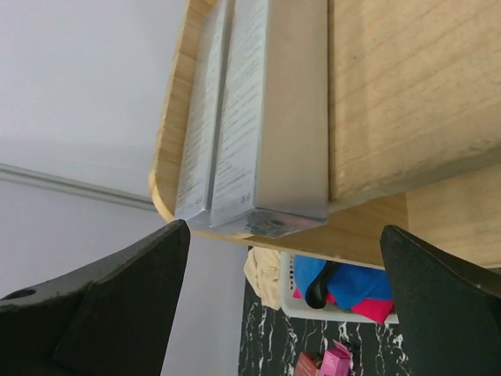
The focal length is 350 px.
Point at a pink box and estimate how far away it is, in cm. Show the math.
Position in the image: (337, 359)
Opposite edges: (322, 366), (348, 373)
Size in pixels = √((348 - 322)² + (373 - 366)²) = 27 px
Physical size ≈ 5.0 cm
Distance from the camera = focal length × physical size / size in pixels = 350 × 5.0 / 27 = 64.8 cm
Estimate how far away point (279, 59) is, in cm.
15.9
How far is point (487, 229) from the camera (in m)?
0.30
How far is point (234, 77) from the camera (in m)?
0.18
